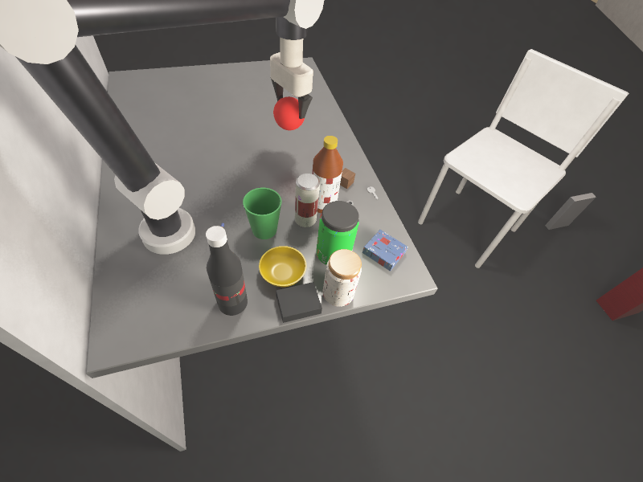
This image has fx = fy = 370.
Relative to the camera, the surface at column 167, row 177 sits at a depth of 27.3in.
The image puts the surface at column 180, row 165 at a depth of 38.7in.
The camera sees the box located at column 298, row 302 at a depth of 29.0in.
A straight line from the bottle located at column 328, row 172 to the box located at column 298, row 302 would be 11.5in long.
